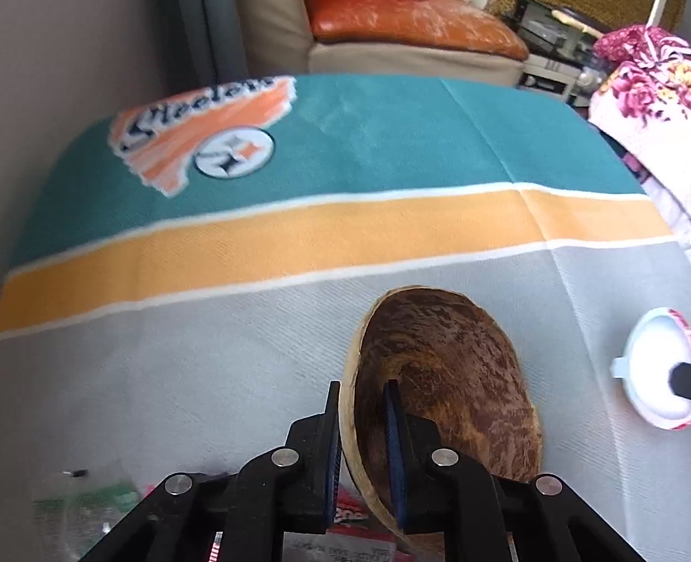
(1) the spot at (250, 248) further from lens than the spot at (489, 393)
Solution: Yes
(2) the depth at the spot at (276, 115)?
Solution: The camera is 9.8 inches from the spot at (276, 115).
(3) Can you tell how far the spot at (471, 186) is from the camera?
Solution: The camera is 8.5 inches from the spot at (471, 186).
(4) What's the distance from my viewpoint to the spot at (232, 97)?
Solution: The spot at (232, 97) sits about 10.1 inches away.
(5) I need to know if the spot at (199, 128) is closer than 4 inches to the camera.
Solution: No
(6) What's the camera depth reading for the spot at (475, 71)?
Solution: Its depth is about 31.4 inches.
